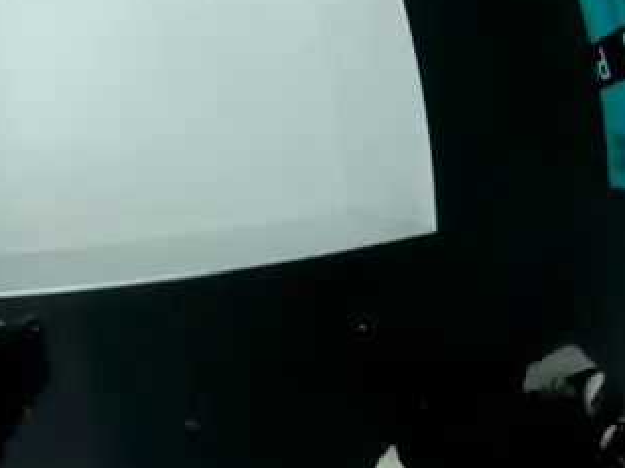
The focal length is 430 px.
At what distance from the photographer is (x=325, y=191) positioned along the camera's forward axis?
35.7 centimetres

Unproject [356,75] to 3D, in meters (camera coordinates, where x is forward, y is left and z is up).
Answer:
(0.291, -0.035, 0.110)

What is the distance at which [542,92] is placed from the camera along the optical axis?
41.9 centimetres

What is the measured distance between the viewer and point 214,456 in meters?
0.371

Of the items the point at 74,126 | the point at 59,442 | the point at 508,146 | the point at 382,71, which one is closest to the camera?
the point at 382,71

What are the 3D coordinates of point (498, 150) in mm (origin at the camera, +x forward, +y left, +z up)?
(407, -195, 76)

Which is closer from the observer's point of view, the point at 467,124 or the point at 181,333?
the point at 181,333

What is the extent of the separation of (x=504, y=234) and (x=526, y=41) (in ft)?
0.688

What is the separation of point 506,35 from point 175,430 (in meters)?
0.514

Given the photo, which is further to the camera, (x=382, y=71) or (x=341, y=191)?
(x=341, y=191)

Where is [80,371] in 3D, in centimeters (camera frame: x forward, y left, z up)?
(32.5, 19.5, -12.9)

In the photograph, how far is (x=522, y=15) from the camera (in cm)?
40.1

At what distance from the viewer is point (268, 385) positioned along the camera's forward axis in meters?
0.373

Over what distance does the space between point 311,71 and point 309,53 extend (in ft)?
0.052

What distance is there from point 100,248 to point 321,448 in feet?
0.954

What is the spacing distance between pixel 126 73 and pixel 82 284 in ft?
0.594

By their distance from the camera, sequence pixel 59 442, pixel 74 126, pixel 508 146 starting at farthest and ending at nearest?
pixel 508 146 > pixel 59 442 > pixel 74 126

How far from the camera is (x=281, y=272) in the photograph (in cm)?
35.9

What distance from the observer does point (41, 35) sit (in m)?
0.270

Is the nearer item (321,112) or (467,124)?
(321,112)

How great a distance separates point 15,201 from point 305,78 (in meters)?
0.263

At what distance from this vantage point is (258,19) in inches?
12.57

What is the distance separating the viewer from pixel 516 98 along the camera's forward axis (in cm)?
40.8
